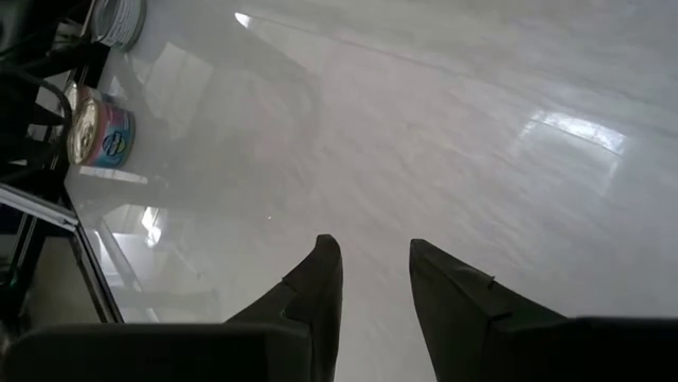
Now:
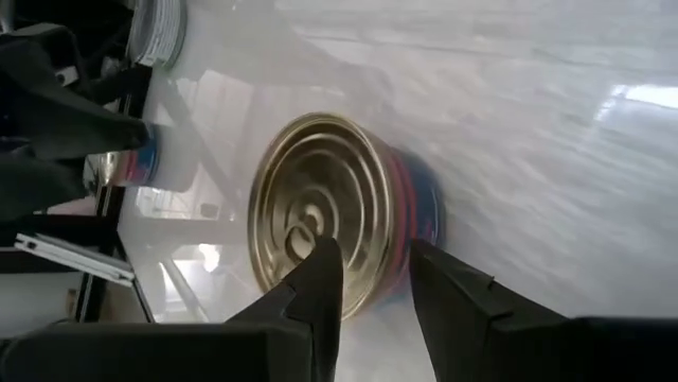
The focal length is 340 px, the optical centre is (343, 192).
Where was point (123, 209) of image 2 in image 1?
[71, 166]
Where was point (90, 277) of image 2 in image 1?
[32, 224]
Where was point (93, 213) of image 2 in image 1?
[40, 167]
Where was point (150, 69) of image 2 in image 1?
[109, 48]
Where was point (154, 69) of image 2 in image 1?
[112, 49]
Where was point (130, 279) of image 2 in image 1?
[74, 224]
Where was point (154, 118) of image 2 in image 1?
[108, 90]
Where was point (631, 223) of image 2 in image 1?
[358, 179]
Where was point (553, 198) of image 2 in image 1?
[334, 166]
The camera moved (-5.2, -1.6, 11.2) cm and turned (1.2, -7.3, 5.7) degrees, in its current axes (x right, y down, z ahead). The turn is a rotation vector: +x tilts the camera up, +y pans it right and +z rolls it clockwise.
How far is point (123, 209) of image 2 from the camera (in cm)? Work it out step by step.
In image 1: (71, 166)
Lens distortion: small
Without the rotation = (71, 166) rotated by (-1.2, 7.3, -5.7) degrees = (135, 198)
Disparity in x = 135 - 123 = 12 px
Pixels from centre = 135 - 343 = -208 px
Depth = (focal length × move right - pixels from centre × move ahead) / disparity = (340 × (-5.2) - (-208) × 11.2) / 12 = (-1768 - (-2329.6)) / 12 = 561.6 / 12 = 46.8 cm
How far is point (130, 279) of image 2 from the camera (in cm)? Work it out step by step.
In image 1: (74, 224)
Lens distortion: small
Without the rotation = (74, 224) rotated by (-1.2, 7.3, -5.7) degrees = (142, 251)
Disparity in y = 251 - 279 = -28 px
Pixels from centre = 251 - 192 = 59 px
Depth = (focal length × move down - pixels from centre × move ahead) / disparity = (340 × (-1.6) - 59 × 11.2) / (-28) = (-544 - 660.8) / (-28) = -1204.8 / (-28) = 43.0 cm
